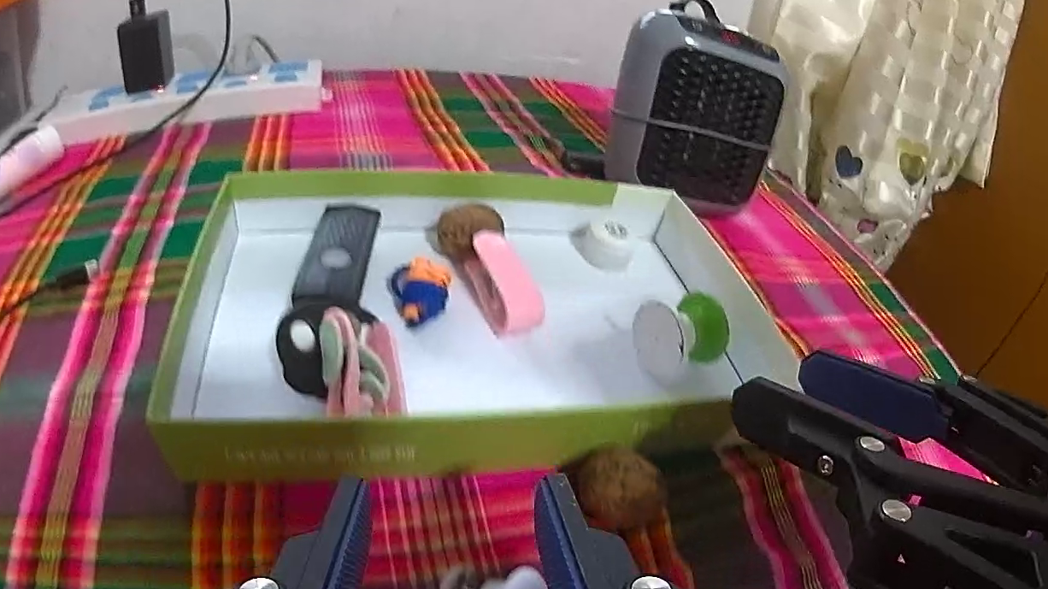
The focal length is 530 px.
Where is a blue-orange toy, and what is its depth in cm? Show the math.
Pixel: (420, 291)
Opposite edges: (394, 303), (451, 275)
Apparent size = √((451 − 394)² + (303 − 275)²) = 64 px
Actual size ≈ 2.7 cm
Distance = focal length × actual size ÷ apparent size = 530 × 2.7 ÷ 64 = 22.4 cm
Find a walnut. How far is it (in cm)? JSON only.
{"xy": [466, 226], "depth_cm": 23.4}
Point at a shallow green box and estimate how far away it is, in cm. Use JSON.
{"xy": [366, 449], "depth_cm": 15.2}
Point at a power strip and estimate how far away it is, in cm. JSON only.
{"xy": [267, 94], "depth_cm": 35.4}
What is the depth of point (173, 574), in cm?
13.6
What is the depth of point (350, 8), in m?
0.465
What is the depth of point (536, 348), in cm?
21.9
